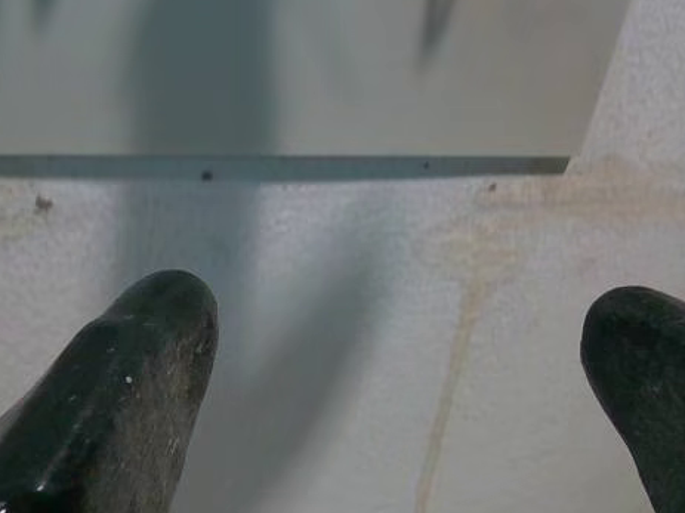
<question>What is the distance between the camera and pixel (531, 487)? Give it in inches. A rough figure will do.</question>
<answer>16 inches</answer>
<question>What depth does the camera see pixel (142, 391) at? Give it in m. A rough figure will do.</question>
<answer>0.07 metres</answer>
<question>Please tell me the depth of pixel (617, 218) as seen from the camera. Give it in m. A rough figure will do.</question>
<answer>0.30 metres</answer>
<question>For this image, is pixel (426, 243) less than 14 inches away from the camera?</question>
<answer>yes</answer>
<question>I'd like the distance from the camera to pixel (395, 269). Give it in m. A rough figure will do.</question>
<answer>0.27 metres</answer>
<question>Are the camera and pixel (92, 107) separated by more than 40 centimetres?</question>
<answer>no</answer>
